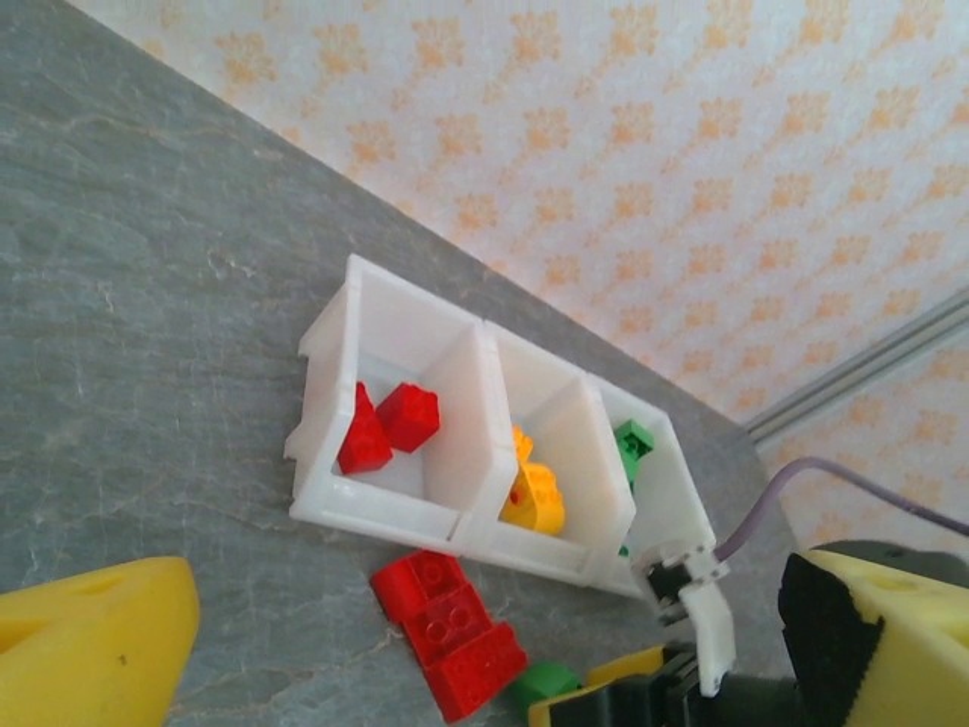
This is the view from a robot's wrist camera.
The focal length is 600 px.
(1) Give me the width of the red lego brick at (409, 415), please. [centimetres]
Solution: 4.7 centimetres wide.
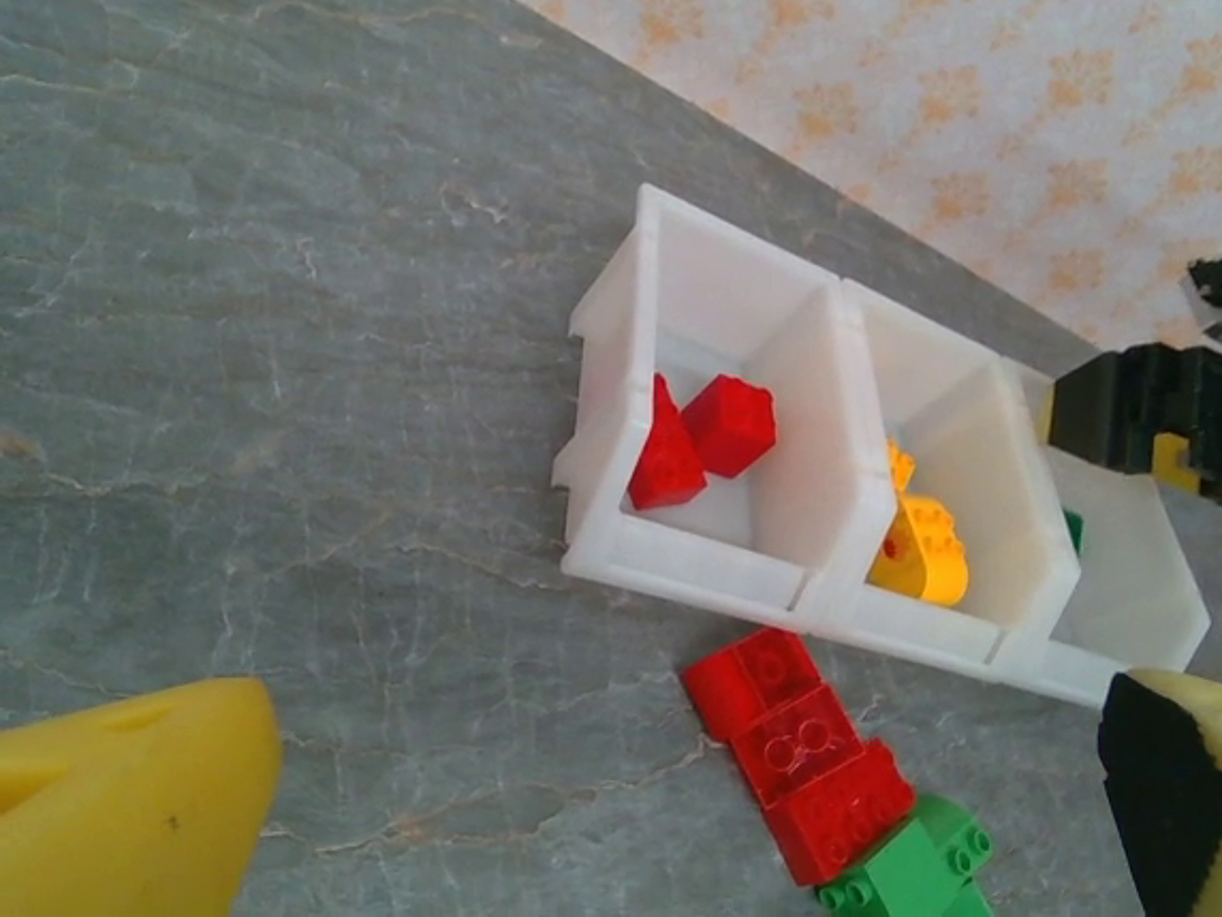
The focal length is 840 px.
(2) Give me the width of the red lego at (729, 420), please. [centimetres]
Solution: 4.6 centimetres wide.
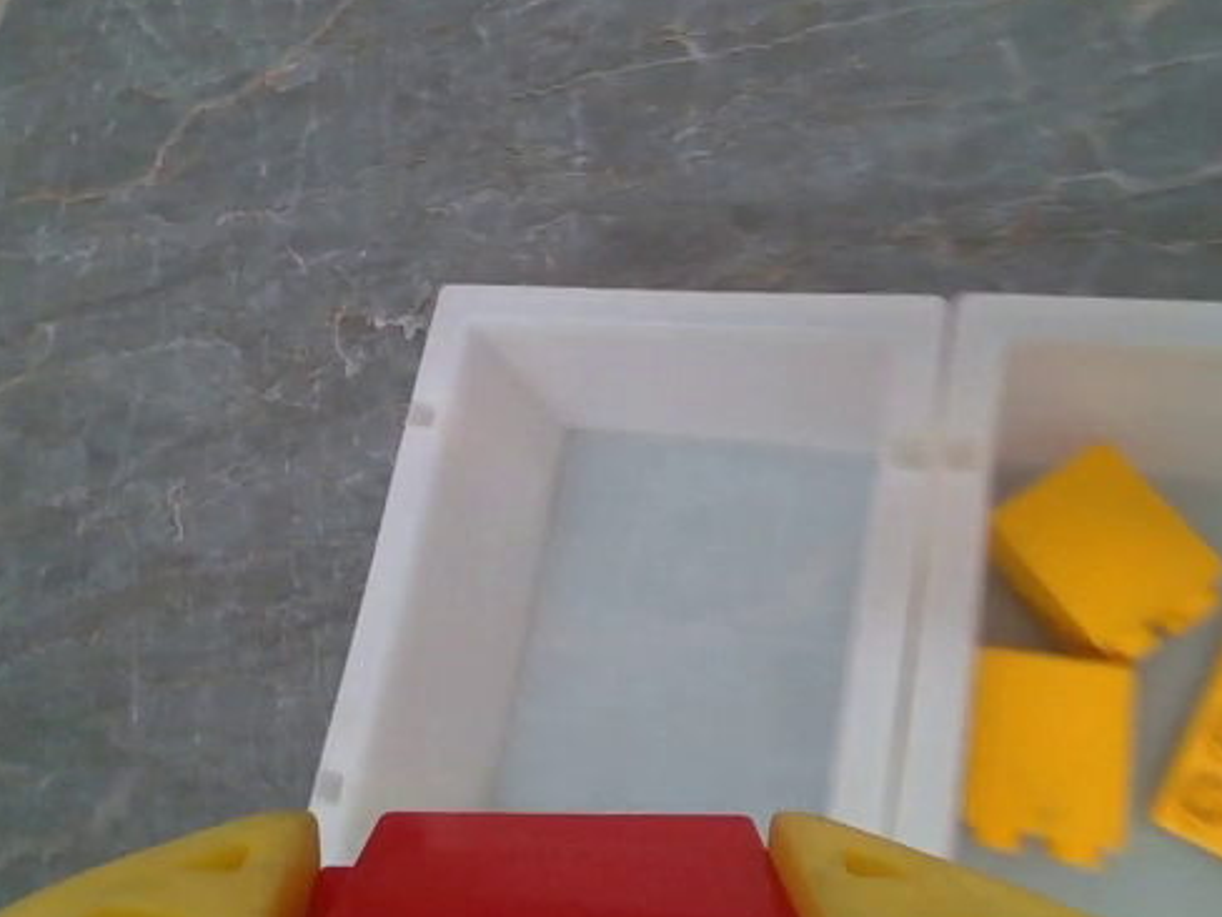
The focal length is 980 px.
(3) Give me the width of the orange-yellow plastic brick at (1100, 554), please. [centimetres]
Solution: 4.3 centimetres wide.
